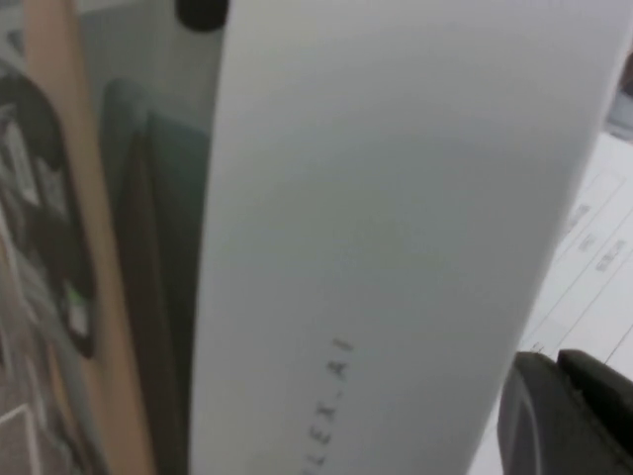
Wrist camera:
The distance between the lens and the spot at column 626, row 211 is 234 mm.
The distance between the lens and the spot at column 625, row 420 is 86 mm.
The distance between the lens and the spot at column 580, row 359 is 105 mm.
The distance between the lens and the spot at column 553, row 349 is 202 mm.
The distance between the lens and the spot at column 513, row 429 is 104 mm.
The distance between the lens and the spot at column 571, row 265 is 222 mm.
